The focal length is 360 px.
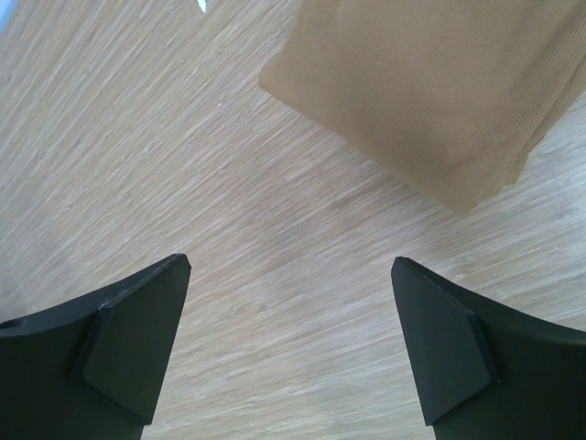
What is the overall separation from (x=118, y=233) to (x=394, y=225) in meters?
0.303

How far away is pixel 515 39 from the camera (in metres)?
0.181

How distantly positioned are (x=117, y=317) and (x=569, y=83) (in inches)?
8.59

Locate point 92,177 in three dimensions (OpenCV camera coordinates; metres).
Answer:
(-0.231, -0.048, 0.407)

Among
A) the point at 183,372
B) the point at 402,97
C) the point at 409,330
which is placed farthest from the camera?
the point at 183,372

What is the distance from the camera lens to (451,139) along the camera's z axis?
19.5 centimetres

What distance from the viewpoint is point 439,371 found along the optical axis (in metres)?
0.102

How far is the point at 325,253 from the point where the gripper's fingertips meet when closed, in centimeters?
13.7

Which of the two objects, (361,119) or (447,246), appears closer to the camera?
(361,119)

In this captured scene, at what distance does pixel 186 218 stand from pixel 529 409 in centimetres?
32.0

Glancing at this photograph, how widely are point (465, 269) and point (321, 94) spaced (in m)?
0.147

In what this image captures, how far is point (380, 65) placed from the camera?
200 millimetres

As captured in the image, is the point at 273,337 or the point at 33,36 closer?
the point at 273,337

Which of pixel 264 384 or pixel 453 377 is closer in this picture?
pixel 453 377

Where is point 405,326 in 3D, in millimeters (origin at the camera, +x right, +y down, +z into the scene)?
(42, 40, 135)

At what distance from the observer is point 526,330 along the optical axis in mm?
73

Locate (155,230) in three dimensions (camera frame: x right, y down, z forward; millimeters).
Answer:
(-144, 11, 370)

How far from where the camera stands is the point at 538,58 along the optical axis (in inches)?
6.98

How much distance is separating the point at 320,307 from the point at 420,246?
0.315 ft

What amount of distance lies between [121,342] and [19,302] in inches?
22.51

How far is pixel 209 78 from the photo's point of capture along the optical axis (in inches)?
12.26

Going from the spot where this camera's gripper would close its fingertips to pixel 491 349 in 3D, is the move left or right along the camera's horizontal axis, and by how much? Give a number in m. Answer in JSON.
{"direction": "right", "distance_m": 0.045}

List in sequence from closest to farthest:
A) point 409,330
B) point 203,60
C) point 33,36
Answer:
point 409,330
point 203,60
point 33,36

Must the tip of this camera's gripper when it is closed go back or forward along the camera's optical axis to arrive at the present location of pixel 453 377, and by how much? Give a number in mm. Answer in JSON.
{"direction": "back", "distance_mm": 56}

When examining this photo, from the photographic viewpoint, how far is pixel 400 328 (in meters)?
0.263

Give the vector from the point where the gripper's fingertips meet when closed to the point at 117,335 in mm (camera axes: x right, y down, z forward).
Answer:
(-43, 12, -57)

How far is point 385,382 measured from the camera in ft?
0.899
